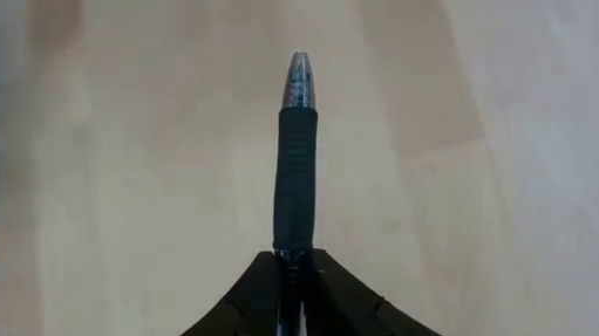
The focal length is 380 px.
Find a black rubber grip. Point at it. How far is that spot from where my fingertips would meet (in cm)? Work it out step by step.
Where the fingertips would meet: pixel (289, 271), depth ~ 11.0 cm
Black rubber grip: pixel (299, 118), depth ~ 9.8 cm
Ahead = object depth - fingertip depth = 9.8 - 11.0 = -1.2 cm
Right of the fingertips ~ 0.2 cm
Down from the fingertips ~ -4.1 cm
Total distance = sqrt(ahead**2 + right**2 + down**2) = sqrt((-1.2)**2 + 0.2**2 + (-4.1)**2) = 4.3 cm
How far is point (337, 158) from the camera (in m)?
0.219
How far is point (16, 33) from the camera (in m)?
0.286
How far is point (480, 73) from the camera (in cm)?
20.9
